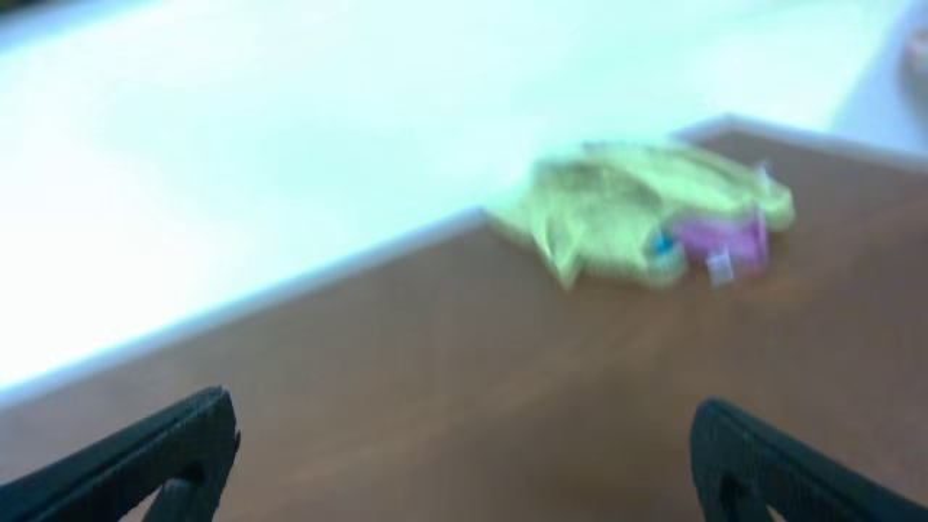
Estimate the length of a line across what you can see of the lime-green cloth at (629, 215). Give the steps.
Physical size: about 33.7 cm
Endpoints: (490, 215), (793, 215)
Size in the image = 793 - 490 = 303 px
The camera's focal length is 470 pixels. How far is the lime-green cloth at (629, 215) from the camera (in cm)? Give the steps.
Distance = focal length * physical size / size in the image = 470 * 33.7 / 303 = 52.3 cm
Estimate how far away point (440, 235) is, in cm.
66.5
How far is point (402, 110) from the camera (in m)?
0.604
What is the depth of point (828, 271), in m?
0.388
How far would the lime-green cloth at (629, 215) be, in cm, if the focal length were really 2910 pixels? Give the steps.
Distance = focal length * physical size / size in the image = 2910 * 33.7 / 303 = 323.7 cm
